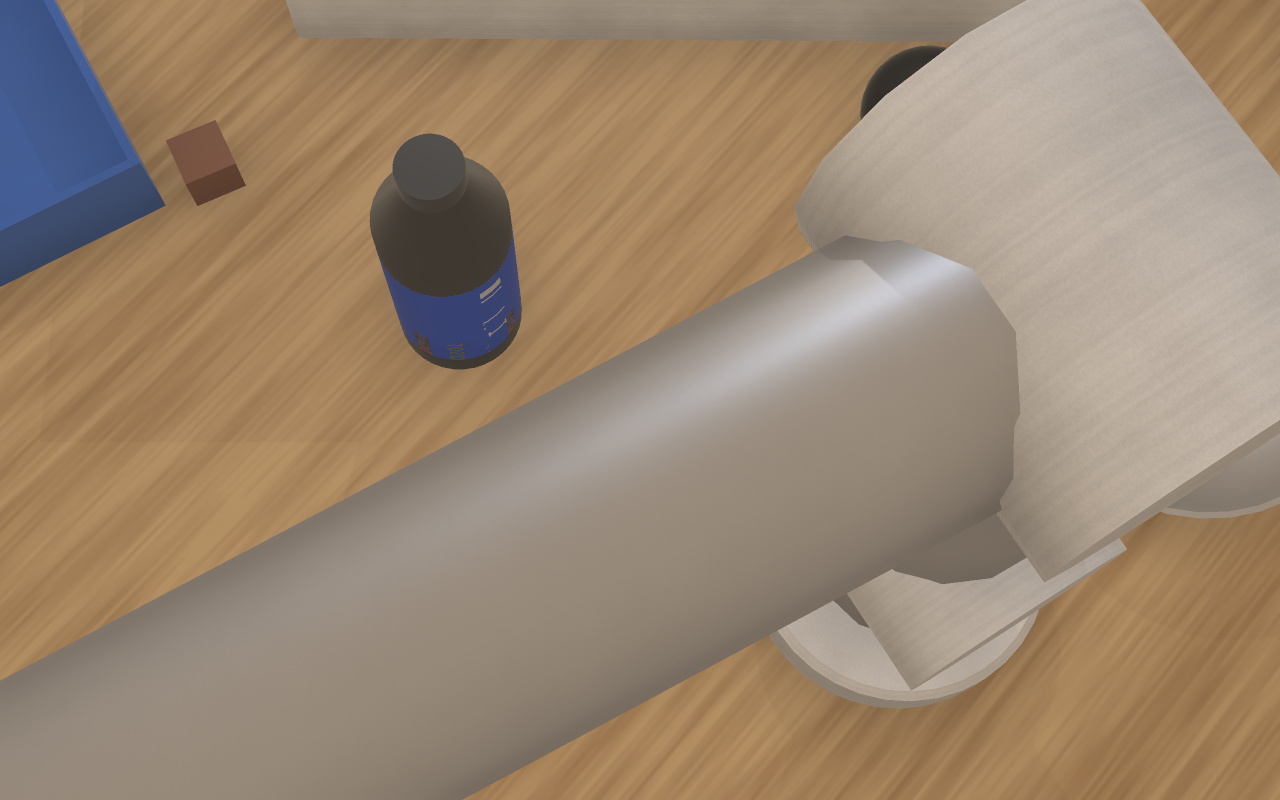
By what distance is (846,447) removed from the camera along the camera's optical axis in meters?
0.400

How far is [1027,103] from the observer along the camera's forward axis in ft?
1.312

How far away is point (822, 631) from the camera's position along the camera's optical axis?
0.788 meters

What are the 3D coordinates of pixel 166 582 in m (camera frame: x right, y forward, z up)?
(-0.228, 0.823, -0.088)

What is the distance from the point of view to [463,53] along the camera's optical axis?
911 mm

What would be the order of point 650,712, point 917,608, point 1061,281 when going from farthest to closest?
point 650,712, point 917,608, point 1061,281

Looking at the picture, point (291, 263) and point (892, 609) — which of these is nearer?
point (892, 609)

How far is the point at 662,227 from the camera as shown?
884 millimetres

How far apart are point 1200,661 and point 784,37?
0.385m

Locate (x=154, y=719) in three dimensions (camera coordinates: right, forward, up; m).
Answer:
(-0.112, 0.395, -0.074)

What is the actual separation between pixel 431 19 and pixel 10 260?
24.6cm

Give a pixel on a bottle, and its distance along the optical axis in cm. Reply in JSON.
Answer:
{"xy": [447, 254], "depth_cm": 73.3}

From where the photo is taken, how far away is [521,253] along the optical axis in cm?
87.8

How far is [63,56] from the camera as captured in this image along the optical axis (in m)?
0.902

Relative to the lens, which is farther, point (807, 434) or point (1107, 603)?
point (1107, 603)

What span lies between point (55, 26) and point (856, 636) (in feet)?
1.728

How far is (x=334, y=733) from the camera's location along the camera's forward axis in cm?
39.5

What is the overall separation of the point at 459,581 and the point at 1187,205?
0.189m
